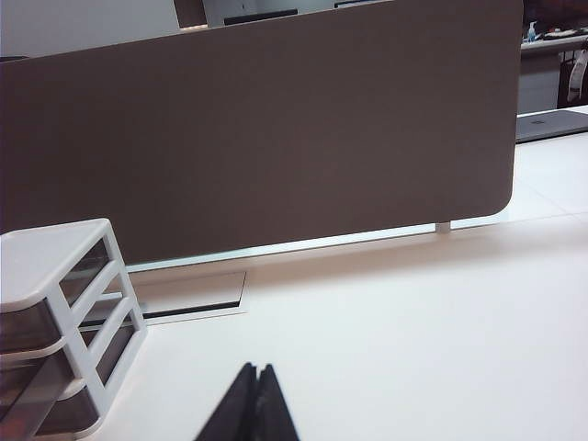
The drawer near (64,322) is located 0.350 metres from the end effector's fingertips.
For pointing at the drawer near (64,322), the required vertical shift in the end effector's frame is down.
